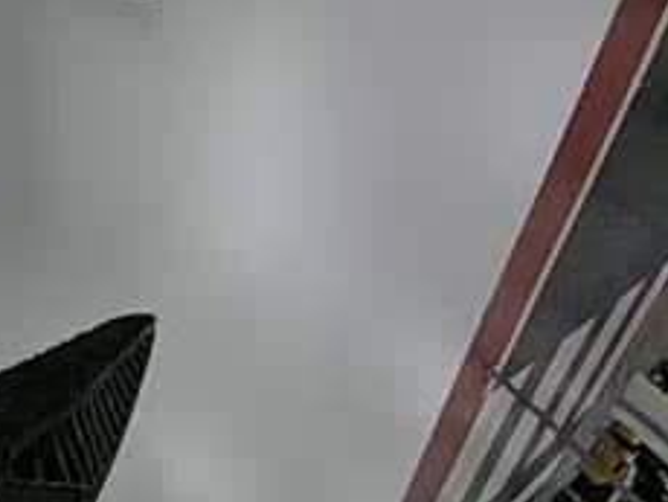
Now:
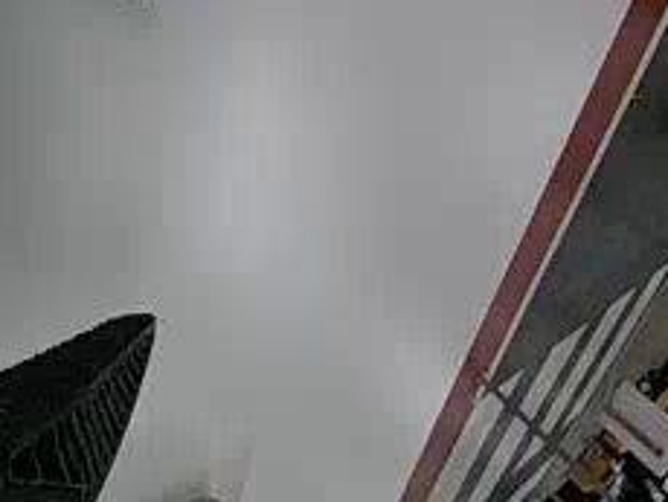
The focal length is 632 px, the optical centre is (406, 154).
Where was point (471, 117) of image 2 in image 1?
[469, 93]
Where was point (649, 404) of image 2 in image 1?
[661, 396]
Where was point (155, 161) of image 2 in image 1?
[127, 133]
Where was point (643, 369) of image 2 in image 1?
[655, 361]
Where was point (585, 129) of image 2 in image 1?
[591, 118]
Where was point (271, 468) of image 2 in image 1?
[270, 461]
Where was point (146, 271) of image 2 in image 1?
[124, 252]
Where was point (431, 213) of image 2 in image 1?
[429, 194]
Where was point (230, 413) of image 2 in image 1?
[224, 403]
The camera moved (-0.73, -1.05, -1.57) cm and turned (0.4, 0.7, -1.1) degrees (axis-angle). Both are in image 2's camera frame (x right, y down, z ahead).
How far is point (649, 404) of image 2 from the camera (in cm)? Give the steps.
Match in image 1: (661, 396)
Lens distortion: small
With the camera's turn undone = (661, 396) rotated by (-0.4, -0.7, 1.1) degrees = (648, 405)
Shift in x = 648 − 649 = -1 px, too small to triangulate
Depth ≈ 677.6 cm
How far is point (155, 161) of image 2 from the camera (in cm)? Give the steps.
Match in image 1: (127, 133)
Lens distortion: small
With the camera's turn undone = (127, 133) rotated by (-0.4, -0.7, 1.1) degrees = (118, 132)
Shift in x = 118 − 155 = -37 px
Pixels from centre = 118 − 406 = -288 px
Depth = (focal length × move right − pixels from centre × move ahead) / shift = (632 × (-0.73) − (-288) × (-1.57)) / (-37) = (-461.36 − 452.16) / (-37) = -913.52 / (-37) = 24.7 cm
